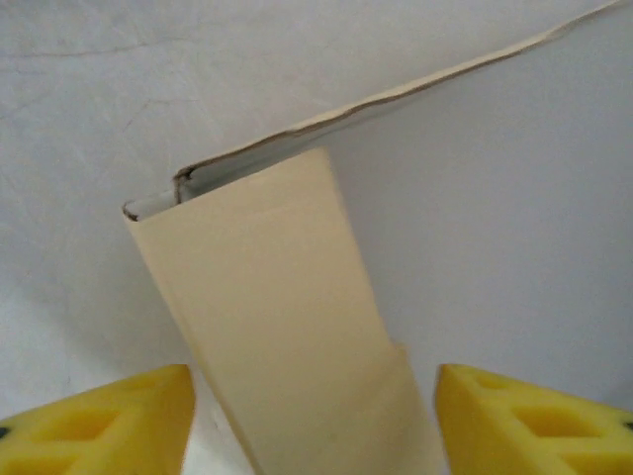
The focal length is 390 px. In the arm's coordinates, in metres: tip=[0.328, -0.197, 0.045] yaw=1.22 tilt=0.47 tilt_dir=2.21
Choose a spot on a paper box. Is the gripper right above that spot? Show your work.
Paper box: pixel (482, 173)
Going straight down, the gripper lands at: (290, 348)
Offset right in the picture ~ 0.066 m
Offset up in the picture ~ 0.054 m
Picture right, in the arm's axes = (cos(yaw), sin(yaw)) = (cos(1.22), sin(1.22)) = (0.344, 0.939)
Picture up, in the arm's axes = (-sin(yaw), cos(yaw)) = (-0.939, 0.344)
Move = offset right * picture right + offset up * picture up = 0.066 * (0.344, 0.939) + 0.054 * (-0.939, 0.344) = (-0.028, 0.081) m
Goal = tip + move = (0.328, -0.197) + (-0.028, 0.081) = (0.300, -0.116) m
Length of the move = sqrt((-0.028)**2 + 0.081**2) = 0.086 m
Lined up (within 0.02 m)? 0.086 >= 0.02, so no
